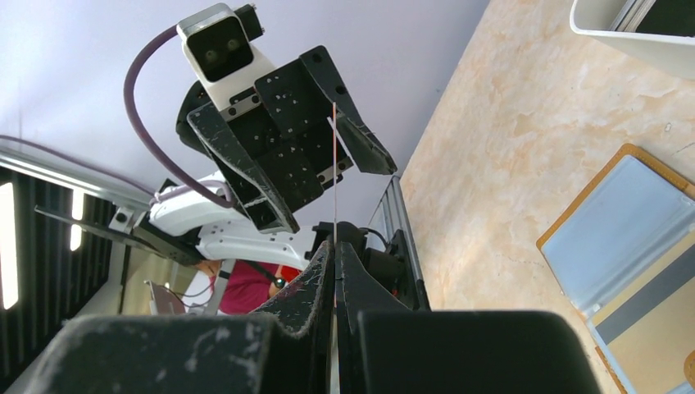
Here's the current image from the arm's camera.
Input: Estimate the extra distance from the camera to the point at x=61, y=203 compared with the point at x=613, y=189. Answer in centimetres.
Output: Taking the point at x=613, y=189 as the reference, the point at x=61, y=203 is farther away by 247.9 centimetres.
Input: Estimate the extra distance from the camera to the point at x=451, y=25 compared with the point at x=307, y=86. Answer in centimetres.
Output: Taking the point at x=307, y=86 as the reference, the point at x=451, y=25 is farther away by 39.1 centimetres.
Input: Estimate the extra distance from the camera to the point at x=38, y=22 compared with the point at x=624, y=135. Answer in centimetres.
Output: Taking the point at x=624, y=135 as the reference, the point at x=38, y=22 is farther away by 40.7 centimetres.
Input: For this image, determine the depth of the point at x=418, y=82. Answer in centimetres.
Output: Seen from the camera, the point at x=418, y=82 lies at a depth of 72.1 centimetres.
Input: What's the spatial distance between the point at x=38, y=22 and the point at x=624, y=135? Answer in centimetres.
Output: The point at x=624, y=135 lies at a distance from the point at x=38, y=22 of about 93.7 centimetres.
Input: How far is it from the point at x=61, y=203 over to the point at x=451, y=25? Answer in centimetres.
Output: Measured in 3D, the distance from the point at x=61, y=203 to the point at x=451, y=25 is 319.3 centimetres.
